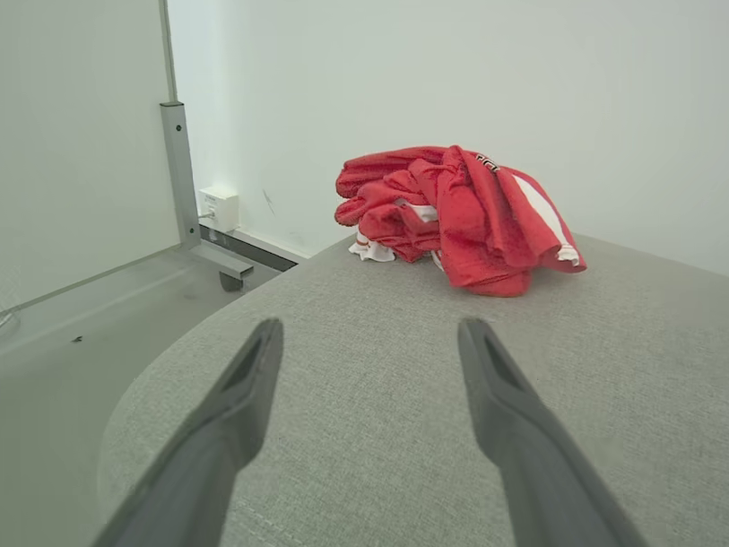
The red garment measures 9.6cm across.
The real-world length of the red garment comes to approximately 26.7cm.
